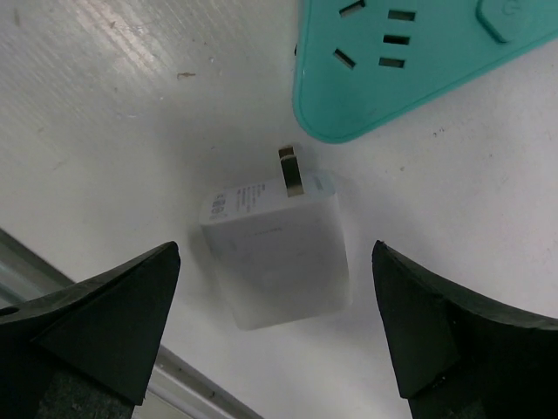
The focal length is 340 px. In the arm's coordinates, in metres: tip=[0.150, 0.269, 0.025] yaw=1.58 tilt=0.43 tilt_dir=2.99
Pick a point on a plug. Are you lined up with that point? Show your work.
Plug: at (275, 257)
Where the gripper would land: (273, 250)
Error right in the picture ~ 0.001 m
Error up in the picture ~ 0.006 m, ignoring height (the point only appears below the landing spot because of the viewpoint)
Picture right, in the arm's axes = (cos(yaw), sin(yaw)) = (cos(1.58), sin(1.58)) = (-0.009, 1.000)
Picture up, in the arm's axes = (-sin(yaw), cos(yaw)) = (-1.000, -0.009)
Move = error right * picture right + error up * picture up = 0.001 * (-0.009, 1.000) + 0.006 * (-1.000, -0.009) = (-0.006, 0.001) m
Target = tip + move = (0.150, 0.269) + (-0.006, 0.001) = (0.144, 0.270) m
Distance to move = sqrt((-0.006)**2 + 0.001**2) = 0.006 m
Lined up (within 0.02 m)? 0.006 < 0.02, so yes
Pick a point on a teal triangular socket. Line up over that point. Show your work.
Teal triangular socket: at (410, 61)
Where the gripper would land: (273, 250)
Error right in the picture ~ 0.042 m
Error up in the picture ~ 0.077 m
Picture right, in the arm's axes = (cos(yaw), sin(yaw)) = (cos(1.58), sin(1.58)) = (-0.009, 1.000)
Picture up, in the arm's axes = (-sin(yaw), cos(yaw)) = (-1.000, -0.009)
Move = error right * picture right + error up * picture up = 0.042 * (-0.009, 1.000) + 0.077 * (-1.000, -0.009) = (-0.077, 0.041) m
Target = tip + move = (0.150, 0.269) + (-0.077, 0.041) = (0.073, 0.310) m
Distance to move = sqrt((-0.077)**2 + 0.041**2) = 0.087 m
Lined up already (within 0.02 m)? 0.087 >= 0.02, so no
